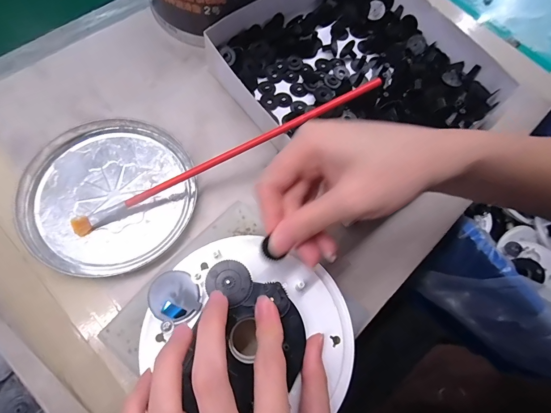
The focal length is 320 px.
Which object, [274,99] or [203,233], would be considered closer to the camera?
[203,233]

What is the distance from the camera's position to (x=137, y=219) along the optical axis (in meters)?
0.25

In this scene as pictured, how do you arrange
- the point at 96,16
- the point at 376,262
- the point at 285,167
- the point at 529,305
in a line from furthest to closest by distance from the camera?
the point at 529,305
the point at 96,16
the point at 376,262
the point at 285,167

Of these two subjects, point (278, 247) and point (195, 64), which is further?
point (195, 64)

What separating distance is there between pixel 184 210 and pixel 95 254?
0.235 feet

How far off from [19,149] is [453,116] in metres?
0.37

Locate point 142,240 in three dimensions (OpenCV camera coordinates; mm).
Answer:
(-102, 26, 246)

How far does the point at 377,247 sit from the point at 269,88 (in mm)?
177

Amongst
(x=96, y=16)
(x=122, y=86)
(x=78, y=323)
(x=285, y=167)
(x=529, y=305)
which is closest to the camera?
(x=285, y=167)

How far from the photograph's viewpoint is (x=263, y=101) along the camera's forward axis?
11.78 inches

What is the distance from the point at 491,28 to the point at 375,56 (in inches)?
6.13

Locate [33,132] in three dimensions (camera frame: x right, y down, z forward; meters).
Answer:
(-0.203, -0.062, 0.268)

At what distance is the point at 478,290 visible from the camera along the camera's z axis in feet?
1.50

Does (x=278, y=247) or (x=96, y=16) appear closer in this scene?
(x=278, y=247)

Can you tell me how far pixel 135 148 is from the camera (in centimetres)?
27.1

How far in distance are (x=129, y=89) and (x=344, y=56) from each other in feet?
0.70

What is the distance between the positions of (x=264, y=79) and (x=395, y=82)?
13.1cm

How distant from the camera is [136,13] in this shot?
322 mm

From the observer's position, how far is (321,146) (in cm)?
16.2

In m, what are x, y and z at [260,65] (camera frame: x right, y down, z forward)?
(-0.014, -0.135, 0.307)

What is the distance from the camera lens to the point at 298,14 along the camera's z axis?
326 millimetres

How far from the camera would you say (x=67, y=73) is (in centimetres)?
28.5

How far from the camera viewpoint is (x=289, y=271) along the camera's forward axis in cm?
20.7
